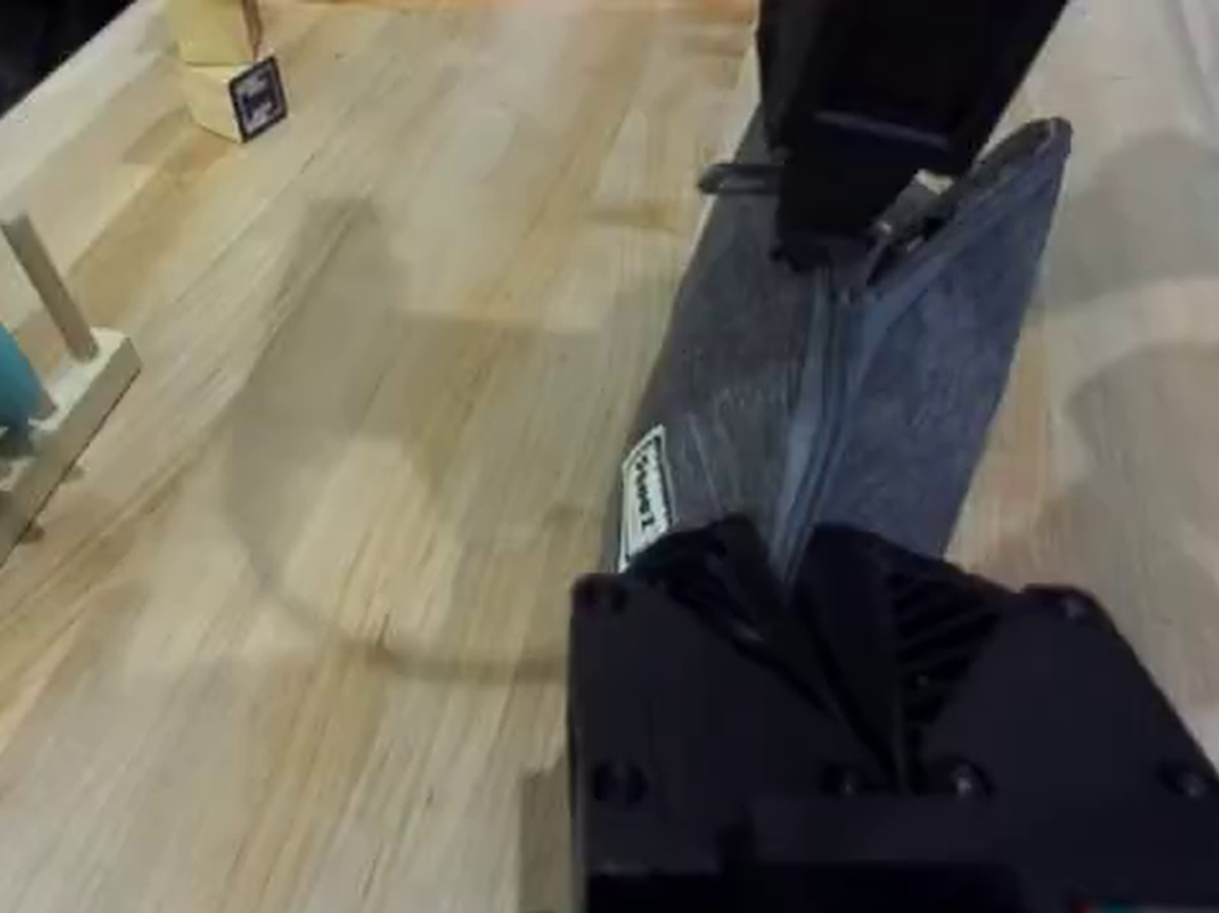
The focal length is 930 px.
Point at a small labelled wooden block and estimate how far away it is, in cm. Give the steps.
Position in the image: (233, 93)
Edges: (190, 107), (283, 96)
Apparent size = sqrt((283 - 190)^2 + (107 - 96)^2) = 94 px
Actual size: about 4.0 cm
Depth = focal length * actual size / apparent size = 930 * 4.0 / 94 = 39.6 cm
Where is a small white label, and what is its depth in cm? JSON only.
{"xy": [647, 489], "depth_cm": 24.2}
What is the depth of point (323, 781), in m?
0.239
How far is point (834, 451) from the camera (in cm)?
20.8
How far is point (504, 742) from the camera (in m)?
0.247
